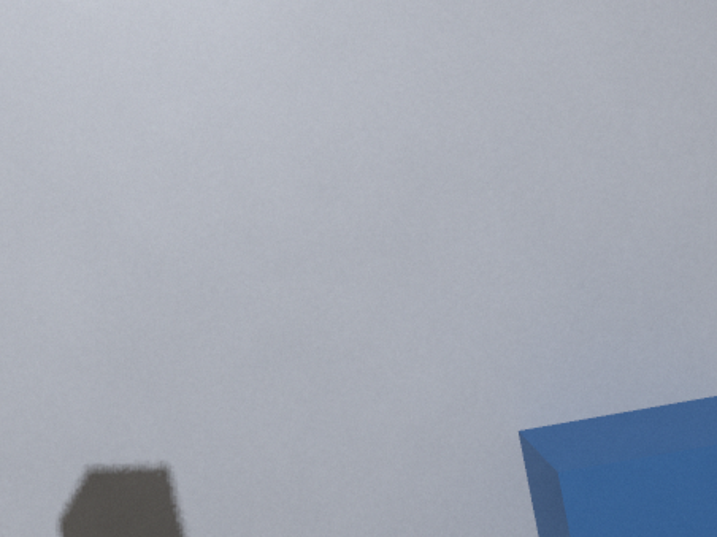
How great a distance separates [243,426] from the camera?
154 mm

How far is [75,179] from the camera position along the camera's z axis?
15.4cm

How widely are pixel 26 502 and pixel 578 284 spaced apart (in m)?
0.079

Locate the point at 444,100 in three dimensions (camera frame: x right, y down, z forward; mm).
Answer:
(11, -22, 154)

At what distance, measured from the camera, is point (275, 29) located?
6.05 inches

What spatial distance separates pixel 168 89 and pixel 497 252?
0.049 m

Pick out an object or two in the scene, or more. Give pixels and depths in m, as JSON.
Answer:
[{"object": "block", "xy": [697, 510], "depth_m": 0.125}]

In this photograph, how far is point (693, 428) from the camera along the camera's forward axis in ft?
0.445

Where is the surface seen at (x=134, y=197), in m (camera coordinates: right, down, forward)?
(-0.030, -0.010, 0.154)

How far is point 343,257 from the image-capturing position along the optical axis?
0.154 metres

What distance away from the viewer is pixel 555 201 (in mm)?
154

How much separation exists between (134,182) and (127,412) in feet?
0.102

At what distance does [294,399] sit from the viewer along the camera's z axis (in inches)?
6.07

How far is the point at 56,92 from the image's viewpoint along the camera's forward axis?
0.504 feet
